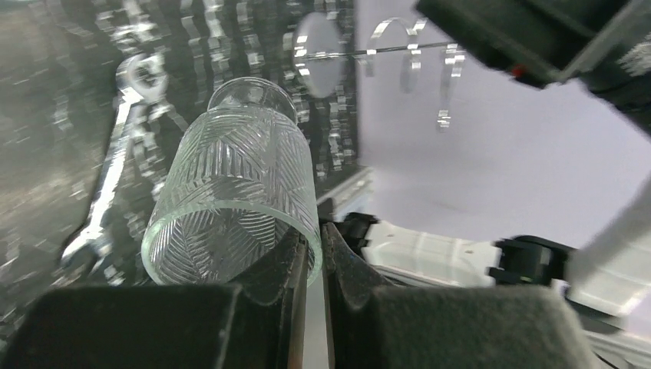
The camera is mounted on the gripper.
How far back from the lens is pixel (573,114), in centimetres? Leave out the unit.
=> 59.2
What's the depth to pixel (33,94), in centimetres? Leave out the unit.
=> 27.2
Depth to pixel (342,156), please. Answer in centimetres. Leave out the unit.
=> 74.6
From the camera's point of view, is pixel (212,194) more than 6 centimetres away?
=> Yep.
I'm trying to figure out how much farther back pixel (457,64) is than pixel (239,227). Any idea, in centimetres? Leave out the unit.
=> 48.7
